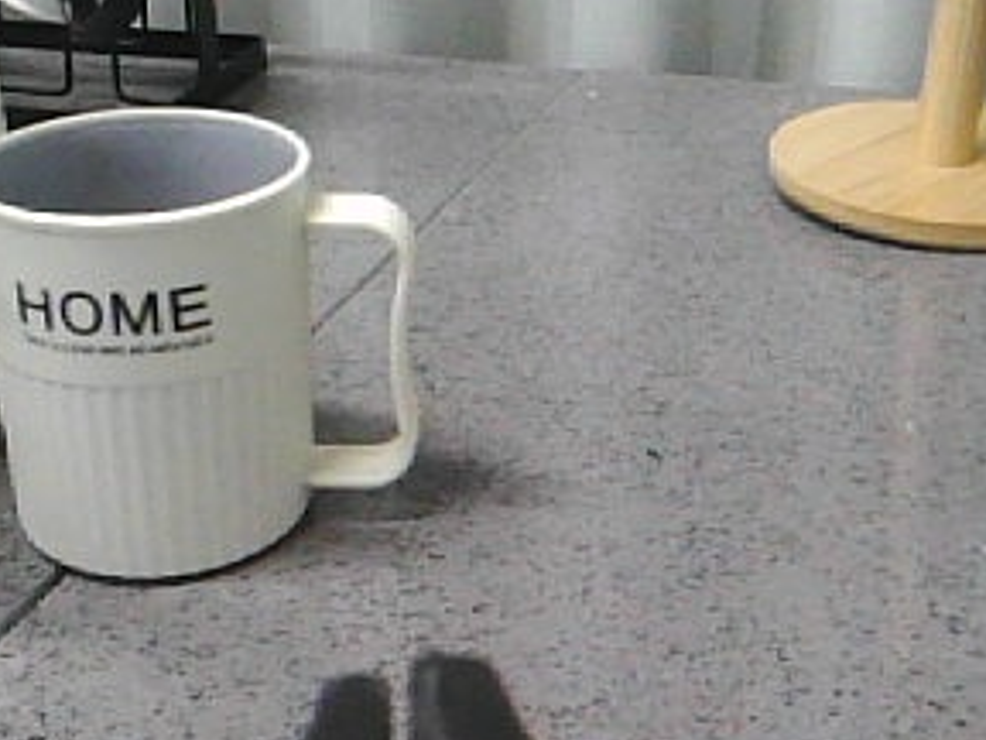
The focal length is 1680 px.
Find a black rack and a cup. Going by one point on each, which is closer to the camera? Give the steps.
Black rack: at (207, 59), depth: about 75.0 cm
Cup: at (138, 238), depth: about 36.6 cm
Comparison: 36.6 < 75.0
Answer: cup
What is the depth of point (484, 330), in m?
0.54
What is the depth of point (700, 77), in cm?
78.2
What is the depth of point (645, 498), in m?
0.44
